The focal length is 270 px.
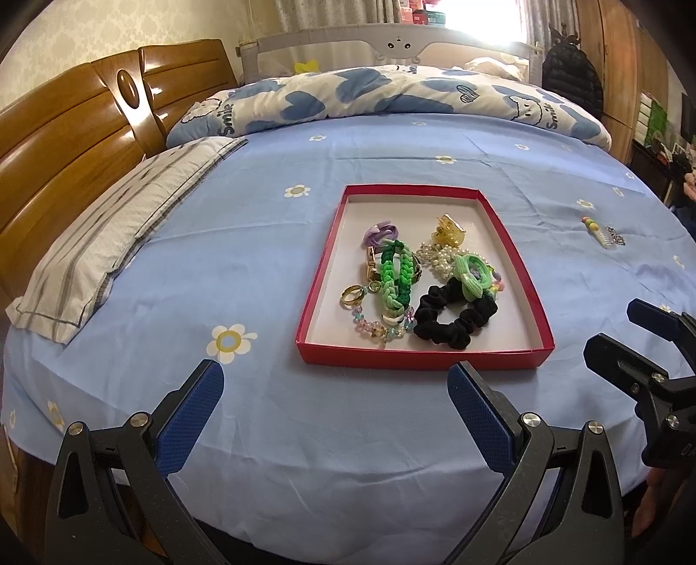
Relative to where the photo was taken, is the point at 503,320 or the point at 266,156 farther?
the point at 266,156

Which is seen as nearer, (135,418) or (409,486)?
(135,418)

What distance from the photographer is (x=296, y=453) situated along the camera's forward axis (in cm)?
16.3

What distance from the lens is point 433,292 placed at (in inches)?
9.19

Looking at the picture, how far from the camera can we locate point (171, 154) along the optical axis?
62.1cm

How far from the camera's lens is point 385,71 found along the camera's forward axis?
30.11 inches

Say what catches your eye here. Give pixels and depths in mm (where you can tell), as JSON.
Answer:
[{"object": "red tray", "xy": [424, 359], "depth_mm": 185}, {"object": "gold ring", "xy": [352, 296]}, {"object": "green braided bracelet", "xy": [398, 278]}, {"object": "bed", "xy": [391, 144], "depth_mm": 571}, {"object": "black scrunchie", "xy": [455, 313]}]

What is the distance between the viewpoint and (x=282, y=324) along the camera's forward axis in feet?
0.81

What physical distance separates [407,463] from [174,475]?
0.598 feet

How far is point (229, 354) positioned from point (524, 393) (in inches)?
10.13

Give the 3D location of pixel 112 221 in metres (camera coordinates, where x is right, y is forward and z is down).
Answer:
(-0.429, 0.373, -0.127)

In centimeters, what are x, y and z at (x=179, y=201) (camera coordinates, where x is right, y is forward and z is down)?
(-34.3, 49.8, -18.8)

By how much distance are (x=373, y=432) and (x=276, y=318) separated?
14.0 centimetres

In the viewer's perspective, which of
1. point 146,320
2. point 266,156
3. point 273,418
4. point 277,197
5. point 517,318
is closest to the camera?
point 273,418

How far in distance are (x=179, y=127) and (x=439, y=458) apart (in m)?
1.09

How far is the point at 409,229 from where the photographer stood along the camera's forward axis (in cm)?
33.8

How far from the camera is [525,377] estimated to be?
175mm

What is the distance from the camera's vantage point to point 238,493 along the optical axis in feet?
0.47
